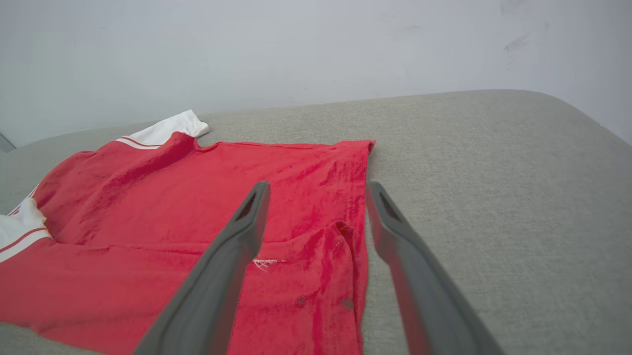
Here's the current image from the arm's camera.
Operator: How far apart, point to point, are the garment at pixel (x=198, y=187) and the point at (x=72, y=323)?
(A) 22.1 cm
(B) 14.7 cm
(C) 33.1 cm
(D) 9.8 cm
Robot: B
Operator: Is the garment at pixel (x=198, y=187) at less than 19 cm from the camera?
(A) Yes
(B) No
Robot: B
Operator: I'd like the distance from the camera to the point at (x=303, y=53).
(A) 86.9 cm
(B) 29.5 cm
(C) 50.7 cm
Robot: C
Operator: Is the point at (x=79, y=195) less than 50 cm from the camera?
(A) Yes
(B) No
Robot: A
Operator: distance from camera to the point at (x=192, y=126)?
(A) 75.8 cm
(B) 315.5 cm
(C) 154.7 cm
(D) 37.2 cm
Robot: D
